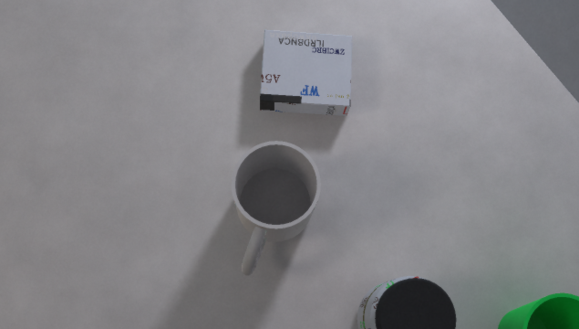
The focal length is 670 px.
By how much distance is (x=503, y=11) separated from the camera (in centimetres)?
159.2

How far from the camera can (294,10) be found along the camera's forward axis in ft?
2.166

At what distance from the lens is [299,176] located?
0.613m

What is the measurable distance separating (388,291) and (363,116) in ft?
0.648

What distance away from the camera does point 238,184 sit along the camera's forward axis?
0.564 m

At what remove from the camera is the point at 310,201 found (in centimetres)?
61.1

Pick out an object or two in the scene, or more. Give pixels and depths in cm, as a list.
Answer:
- jar [407, 319]: 49.5 cm
- box [306, 73]: 61.4 cm

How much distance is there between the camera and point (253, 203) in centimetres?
61.2

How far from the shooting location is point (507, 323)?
56.5 centimetres

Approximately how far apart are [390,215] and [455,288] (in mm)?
88

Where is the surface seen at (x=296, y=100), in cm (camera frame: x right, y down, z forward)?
(0.7, -5.8, 60.8)

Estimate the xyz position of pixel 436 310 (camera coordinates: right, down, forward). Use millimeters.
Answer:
(109, 108, 497)

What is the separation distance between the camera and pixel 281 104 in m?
0.614
